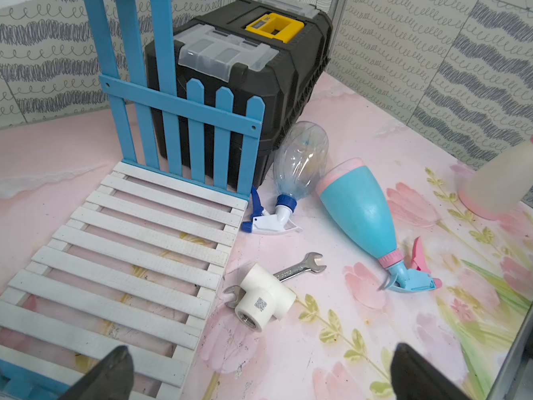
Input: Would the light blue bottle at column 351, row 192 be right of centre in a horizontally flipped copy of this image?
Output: No
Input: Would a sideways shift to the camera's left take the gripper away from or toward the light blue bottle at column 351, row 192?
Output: Away from
